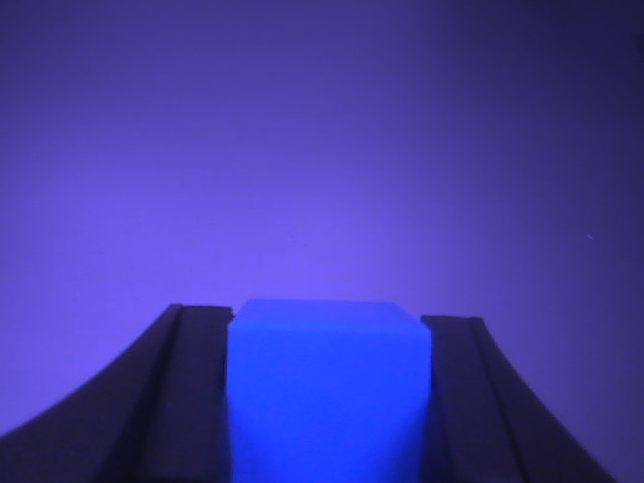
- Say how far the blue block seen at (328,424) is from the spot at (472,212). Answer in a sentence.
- The distance separating the blue block seen at (328,424) and the spot at (472,212) is roughly 1.31 metres.
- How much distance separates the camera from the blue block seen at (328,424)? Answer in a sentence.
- The blue block seen at (328,424) lies at roughly 0.10 metres from the camera.
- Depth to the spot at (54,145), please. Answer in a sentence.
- The spot at (54,145) sits 1.27 metres from the camera.
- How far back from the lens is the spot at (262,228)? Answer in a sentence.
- The camera sees the spot at (262,228) at a depth of 1.25 metres.
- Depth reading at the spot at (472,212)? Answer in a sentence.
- The spot at (472,212) lies at roughly 1.36 metres from the camera.
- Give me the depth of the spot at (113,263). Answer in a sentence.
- The spot at (113,263) is at a depth of 1.15 metres.
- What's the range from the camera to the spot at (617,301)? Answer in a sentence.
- The distance between the lens and the spot at (617,301) is 1.28 metres.
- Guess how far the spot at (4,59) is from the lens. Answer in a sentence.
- The range from the camera to the spot at (4,59) is 1.37 metres.
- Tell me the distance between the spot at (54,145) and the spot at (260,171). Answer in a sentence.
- The spot at (54,145) and the spot at (260,171) sit about 0.46 metres from each other.
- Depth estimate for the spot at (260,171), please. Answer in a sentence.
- The distance from the camera to the spot at (260,171) is 1.32 metres.
